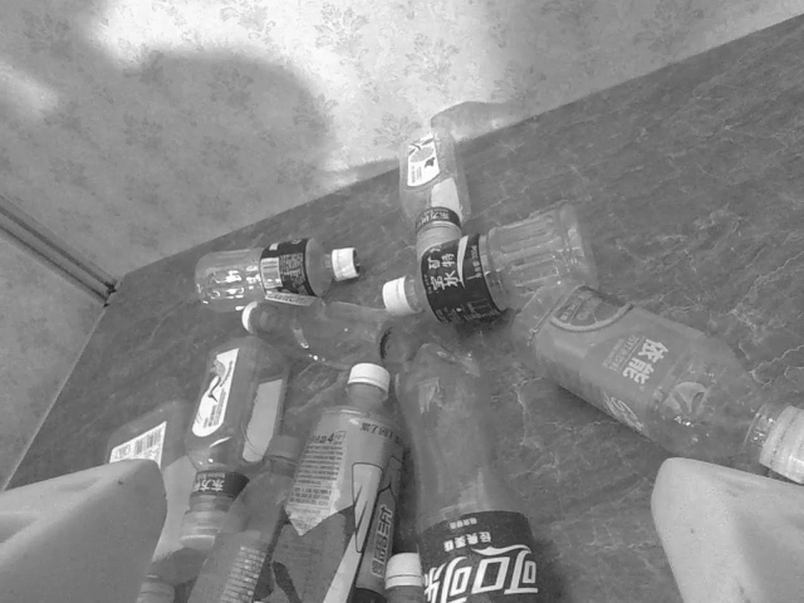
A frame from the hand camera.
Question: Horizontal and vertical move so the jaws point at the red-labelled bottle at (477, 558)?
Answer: Needs 0.033 m right and 0.139 m down to point at the red-labelled bottle at (477, 558).

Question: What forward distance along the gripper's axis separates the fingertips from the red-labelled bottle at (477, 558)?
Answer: Looks like 0.084 m.

